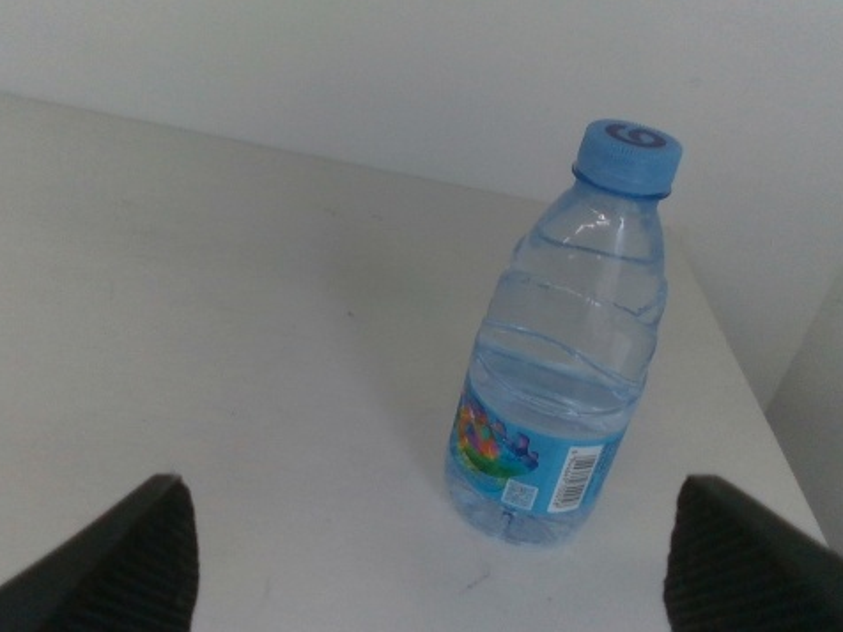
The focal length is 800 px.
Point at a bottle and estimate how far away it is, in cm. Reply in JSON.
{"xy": [564, 349], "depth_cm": 26.6}
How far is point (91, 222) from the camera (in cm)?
46.7
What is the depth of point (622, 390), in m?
0.274
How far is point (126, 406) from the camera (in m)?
0.346
